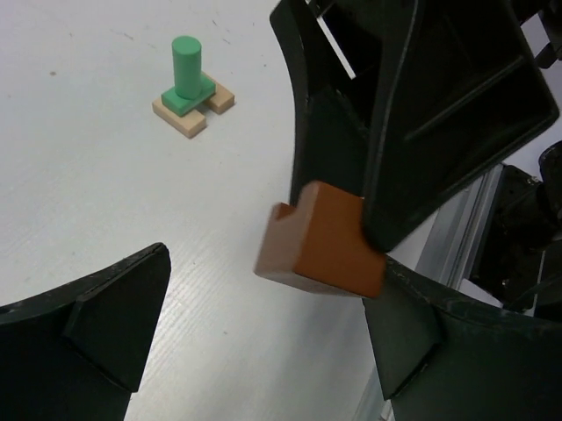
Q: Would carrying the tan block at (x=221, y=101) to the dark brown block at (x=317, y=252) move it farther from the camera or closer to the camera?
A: closer
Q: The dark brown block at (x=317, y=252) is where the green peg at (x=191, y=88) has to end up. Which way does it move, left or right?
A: right
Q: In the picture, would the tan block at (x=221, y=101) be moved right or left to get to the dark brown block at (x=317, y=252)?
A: right
